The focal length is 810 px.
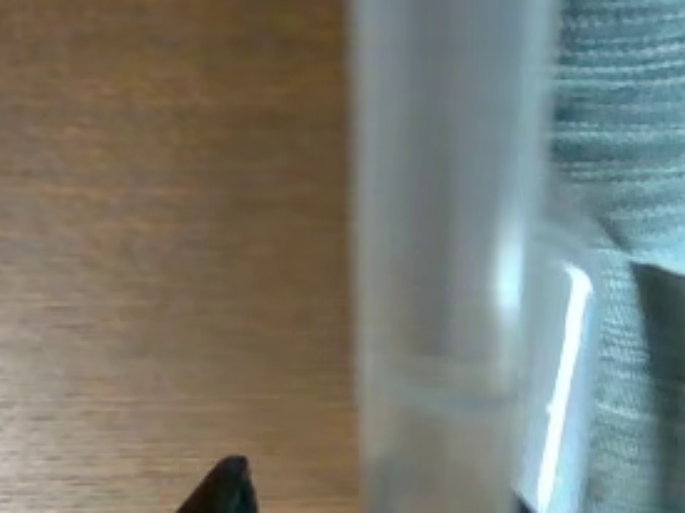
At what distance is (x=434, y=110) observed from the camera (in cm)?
18.3

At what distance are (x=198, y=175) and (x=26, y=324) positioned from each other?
60 millimetres

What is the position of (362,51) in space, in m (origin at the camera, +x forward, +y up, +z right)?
(0.180, 0.046, 0.005)

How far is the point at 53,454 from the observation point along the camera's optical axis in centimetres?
22.1

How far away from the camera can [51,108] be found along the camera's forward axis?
0.179 meters

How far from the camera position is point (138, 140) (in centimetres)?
18.3

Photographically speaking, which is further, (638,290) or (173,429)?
(173,429)

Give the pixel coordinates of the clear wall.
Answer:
[447, 135]

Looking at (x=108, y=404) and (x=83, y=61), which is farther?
(x=108, y=404)

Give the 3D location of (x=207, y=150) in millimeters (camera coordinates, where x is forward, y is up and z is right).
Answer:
(184, 24, -30)

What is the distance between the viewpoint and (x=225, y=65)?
0.175 meters

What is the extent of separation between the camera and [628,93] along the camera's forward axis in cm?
17.2

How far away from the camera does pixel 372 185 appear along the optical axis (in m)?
0.193

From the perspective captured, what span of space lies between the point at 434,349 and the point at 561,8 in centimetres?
9.0

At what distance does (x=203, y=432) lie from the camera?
0.717 ft

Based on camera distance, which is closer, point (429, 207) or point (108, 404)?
point (429, 207)

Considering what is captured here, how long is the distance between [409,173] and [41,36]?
0.285 ft

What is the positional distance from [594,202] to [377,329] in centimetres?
6.3
